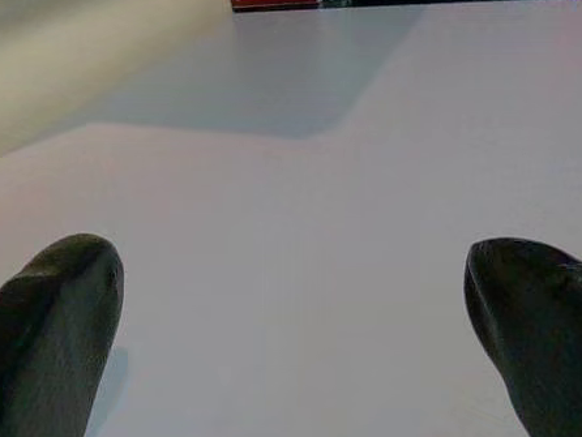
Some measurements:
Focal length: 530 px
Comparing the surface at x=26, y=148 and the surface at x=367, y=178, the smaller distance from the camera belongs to the surface at x=367, y=178.
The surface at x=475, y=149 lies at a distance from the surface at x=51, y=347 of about 31.5 centimetres.
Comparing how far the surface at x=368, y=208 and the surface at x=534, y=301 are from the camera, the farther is the surface at x=368, y=208.
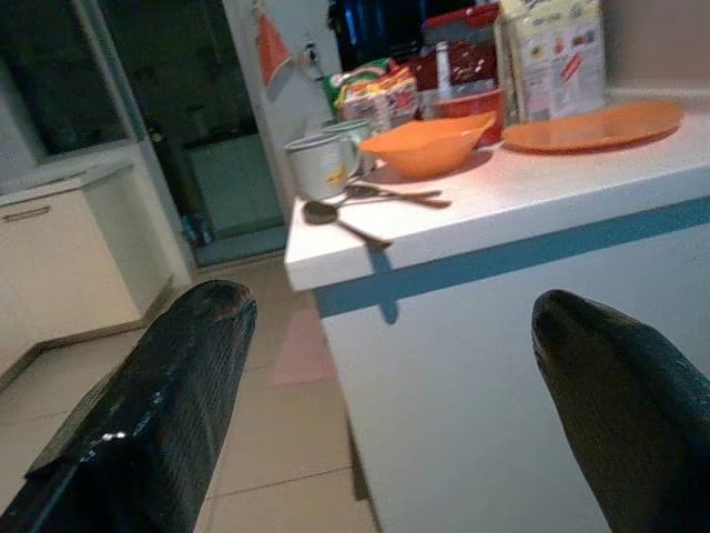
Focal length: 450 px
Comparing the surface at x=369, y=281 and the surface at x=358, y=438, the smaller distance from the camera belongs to the surface at x=369, y=281.
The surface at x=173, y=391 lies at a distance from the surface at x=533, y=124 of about 75.3 centimetres.
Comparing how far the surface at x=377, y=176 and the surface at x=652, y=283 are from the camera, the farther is the surface at x=377, y=176.
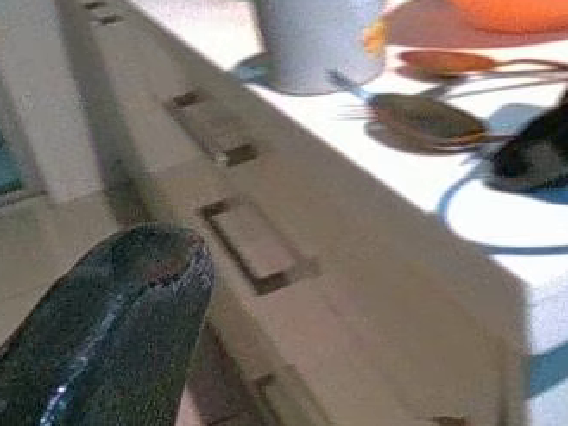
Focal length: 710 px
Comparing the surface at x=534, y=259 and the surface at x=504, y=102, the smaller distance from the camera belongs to the surface at x=534, y=259.
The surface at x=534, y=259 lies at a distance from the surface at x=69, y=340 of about 20.0 centimetres.
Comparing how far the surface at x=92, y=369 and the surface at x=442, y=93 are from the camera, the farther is the surface at x=442, y=93.
